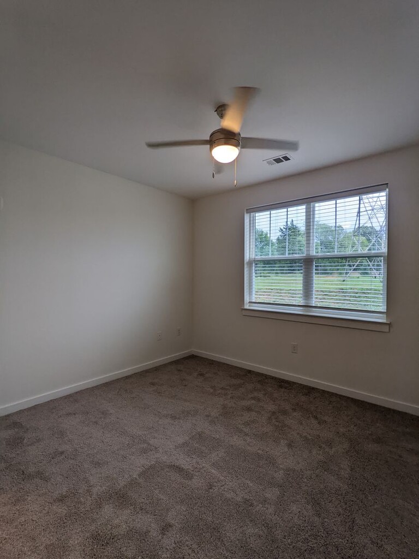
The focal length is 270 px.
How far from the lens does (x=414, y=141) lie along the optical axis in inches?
97.8

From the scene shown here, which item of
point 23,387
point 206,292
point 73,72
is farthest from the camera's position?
point 206,292

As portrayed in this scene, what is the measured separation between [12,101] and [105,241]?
5.25 feet

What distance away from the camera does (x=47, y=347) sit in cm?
284

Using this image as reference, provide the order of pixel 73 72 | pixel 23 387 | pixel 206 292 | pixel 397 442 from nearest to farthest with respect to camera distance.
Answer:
pixel 73 72 → pixel 397 442 → pixel 23 387 → pixel 206 292

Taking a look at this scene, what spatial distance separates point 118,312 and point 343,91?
312 centimetres

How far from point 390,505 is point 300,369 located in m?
1.77

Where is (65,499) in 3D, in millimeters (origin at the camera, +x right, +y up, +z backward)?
(-830, -1267, -1577)

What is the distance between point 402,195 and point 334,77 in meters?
1.52

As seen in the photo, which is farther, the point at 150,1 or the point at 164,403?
the point at 164,403

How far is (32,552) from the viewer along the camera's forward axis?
50.5 inches

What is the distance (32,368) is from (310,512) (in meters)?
2.67

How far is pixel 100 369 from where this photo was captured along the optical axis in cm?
329

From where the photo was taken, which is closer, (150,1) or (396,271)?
(150,1)

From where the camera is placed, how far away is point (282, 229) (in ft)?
11.5

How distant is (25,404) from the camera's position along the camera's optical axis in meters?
2.67

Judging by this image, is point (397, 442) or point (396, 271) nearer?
point (397, 442)

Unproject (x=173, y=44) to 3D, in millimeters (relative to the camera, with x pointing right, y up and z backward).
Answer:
(-195, 1263, -1470)

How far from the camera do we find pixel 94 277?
3229mm

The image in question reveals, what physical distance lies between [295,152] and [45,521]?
331cm

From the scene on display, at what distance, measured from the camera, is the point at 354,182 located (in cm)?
292

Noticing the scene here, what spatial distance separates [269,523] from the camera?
144cm

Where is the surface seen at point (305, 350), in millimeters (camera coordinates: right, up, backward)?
(1147, -846, -3273)
